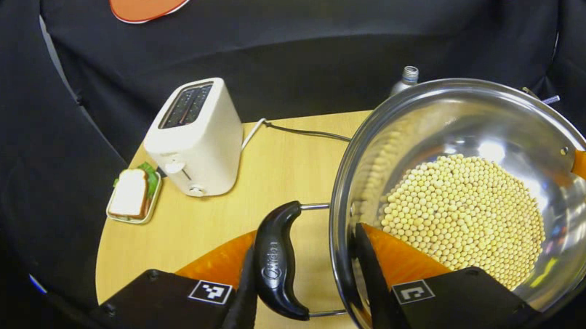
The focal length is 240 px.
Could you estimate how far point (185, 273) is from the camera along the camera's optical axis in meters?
0.090

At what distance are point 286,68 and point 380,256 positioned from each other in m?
0.547

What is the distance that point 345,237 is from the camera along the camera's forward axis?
0.117m

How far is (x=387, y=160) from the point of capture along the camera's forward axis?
17.5cm

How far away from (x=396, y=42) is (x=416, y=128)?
45.4 cm

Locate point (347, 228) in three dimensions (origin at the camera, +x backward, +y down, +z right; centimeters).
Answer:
(-12.1, 4.0, 2.8)

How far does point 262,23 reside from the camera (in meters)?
0.443

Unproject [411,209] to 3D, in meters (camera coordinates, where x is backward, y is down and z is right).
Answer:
(-0.173, 0.046, 0.097)

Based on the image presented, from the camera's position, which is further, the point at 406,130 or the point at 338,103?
the point at 338,103

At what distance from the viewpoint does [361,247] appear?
0.375ft

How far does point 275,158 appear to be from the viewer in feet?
1.532

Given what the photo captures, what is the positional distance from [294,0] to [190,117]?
0.372 m

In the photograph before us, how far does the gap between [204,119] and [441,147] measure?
1.062ft

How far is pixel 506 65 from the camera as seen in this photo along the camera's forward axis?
1.441 ft

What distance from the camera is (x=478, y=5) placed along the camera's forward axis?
0.333 metres

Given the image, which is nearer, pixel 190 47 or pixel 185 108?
pixel 185 108
